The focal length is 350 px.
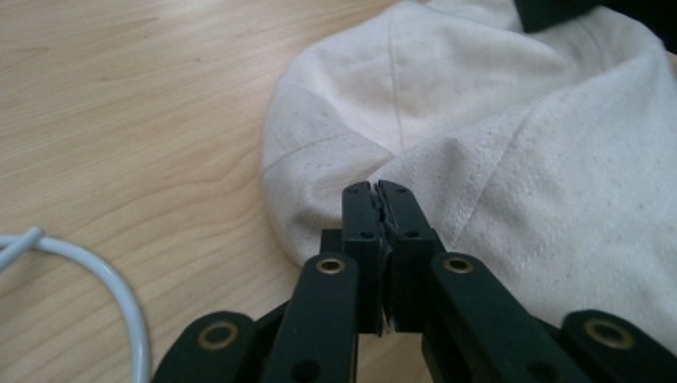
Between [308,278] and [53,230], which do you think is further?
[53,230]

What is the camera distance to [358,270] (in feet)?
0.236

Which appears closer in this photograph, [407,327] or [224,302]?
[407,327]

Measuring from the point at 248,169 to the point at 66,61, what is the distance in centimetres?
14.8

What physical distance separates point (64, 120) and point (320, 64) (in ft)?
0.468

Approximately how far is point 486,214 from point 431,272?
2.68 inches

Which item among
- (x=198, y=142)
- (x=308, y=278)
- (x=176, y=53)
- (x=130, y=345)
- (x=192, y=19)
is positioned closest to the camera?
(x=308, y=278)

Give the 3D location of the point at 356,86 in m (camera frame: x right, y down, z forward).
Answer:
(0.012, -0.061, 0.202)

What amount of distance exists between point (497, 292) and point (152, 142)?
0.177 meters

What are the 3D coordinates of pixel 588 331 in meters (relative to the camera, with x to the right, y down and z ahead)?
(0.042, 0.023, 0.057)

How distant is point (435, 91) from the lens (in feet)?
0.671

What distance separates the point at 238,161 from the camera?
177mm

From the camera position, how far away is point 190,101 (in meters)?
0.200

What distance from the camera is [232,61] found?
22.6 cm

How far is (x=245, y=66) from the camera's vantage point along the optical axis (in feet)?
0.734

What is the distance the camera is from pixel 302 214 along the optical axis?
12.7cm

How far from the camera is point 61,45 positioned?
0.729 feet
